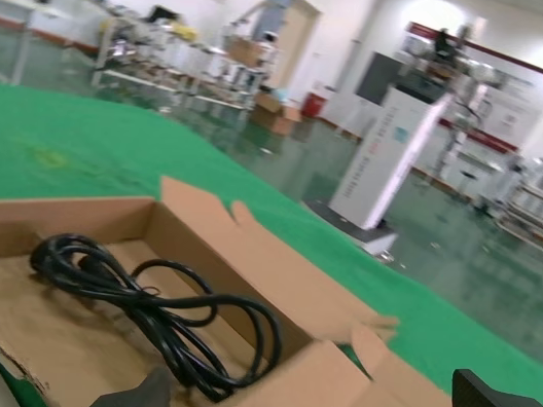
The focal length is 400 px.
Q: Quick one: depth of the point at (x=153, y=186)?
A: 613 millimeters.
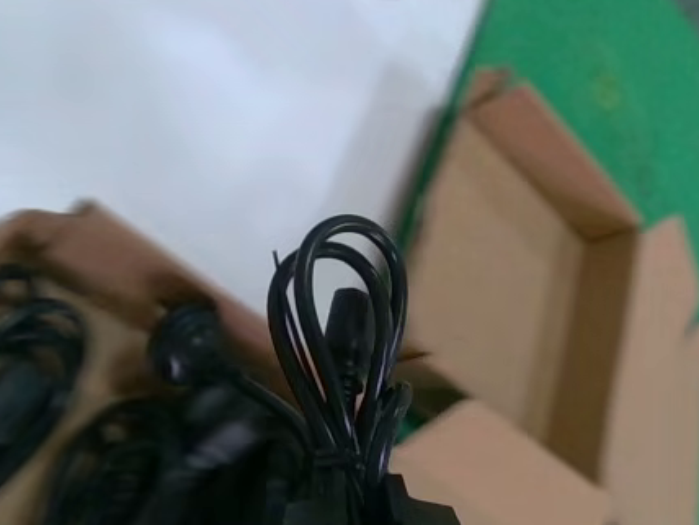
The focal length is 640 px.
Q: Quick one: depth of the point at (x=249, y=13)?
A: 406 millimeters.
